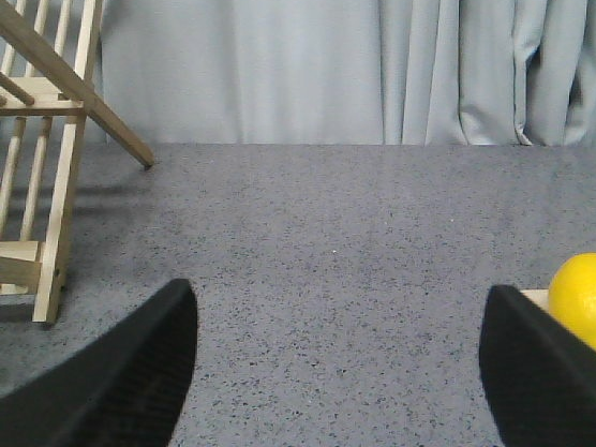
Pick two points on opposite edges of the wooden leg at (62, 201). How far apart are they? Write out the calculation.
Actual size ≈ 16.9 cm
Endpoints: (46, 320), (74, 117)
Size in the image = √((74 - 46)² + (320 - 117)²) = 205 px
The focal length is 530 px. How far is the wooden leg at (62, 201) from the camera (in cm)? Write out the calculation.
Distance from the camera = focal length × actual size / size in the image = 530 × 16.9 / 205 = 43.7 cm
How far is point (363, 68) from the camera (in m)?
0.68
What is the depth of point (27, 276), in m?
0.40
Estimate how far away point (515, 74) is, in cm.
67.6
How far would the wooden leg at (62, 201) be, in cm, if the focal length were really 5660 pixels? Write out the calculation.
Distance from the camera = focal length × actual size / size in the image = 5660 × 16.9 / 205 = 466.6 cm
